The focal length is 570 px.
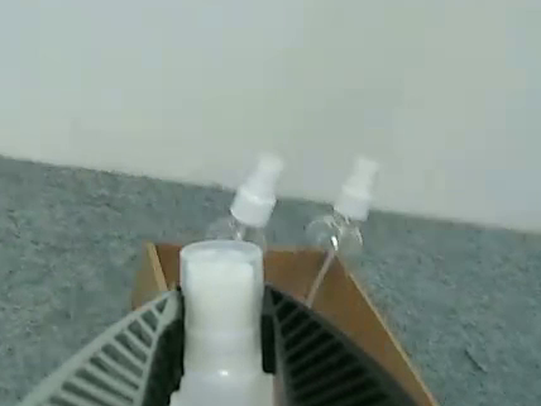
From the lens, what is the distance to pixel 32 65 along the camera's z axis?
17.74 inches

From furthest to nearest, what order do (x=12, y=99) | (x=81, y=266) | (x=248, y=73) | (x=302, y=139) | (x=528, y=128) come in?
(x=528, y=128), (x=302, y=139), (x=248, y=73), (x=12, y=99), (x=81, y=266)

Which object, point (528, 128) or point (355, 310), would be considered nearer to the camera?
point (355, 310)

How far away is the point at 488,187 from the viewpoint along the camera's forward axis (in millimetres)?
699

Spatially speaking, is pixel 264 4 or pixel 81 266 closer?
pixel 81 266

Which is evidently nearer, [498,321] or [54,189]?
[54,189]

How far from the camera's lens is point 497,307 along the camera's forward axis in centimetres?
55.4

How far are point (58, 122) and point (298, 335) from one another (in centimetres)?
43.0

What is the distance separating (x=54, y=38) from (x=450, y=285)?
0.42m

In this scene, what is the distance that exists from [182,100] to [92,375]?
1.423 ft

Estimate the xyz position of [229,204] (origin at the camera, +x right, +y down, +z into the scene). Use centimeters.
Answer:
(-4.0, 0.1, 54.7)

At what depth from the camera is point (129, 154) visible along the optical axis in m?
0.53

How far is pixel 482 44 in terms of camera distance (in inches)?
22.17

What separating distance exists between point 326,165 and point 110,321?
0.30 metres

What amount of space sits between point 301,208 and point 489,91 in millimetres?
232

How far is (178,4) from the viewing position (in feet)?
1.49

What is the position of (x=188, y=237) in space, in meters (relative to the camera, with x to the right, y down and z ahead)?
(-0.069, 0.029, 0.482)

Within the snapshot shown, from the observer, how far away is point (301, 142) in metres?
0.57

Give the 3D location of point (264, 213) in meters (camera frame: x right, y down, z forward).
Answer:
(-0.003, 0.006, 0.335)

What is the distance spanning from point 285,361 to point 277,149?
0.47m

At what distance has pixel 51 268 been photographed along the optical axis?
397mm

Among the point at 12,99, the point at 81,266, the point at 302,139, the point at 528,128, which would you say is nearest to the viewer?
the point at 81,266

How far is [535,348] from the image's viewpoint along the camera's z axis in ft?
1.71
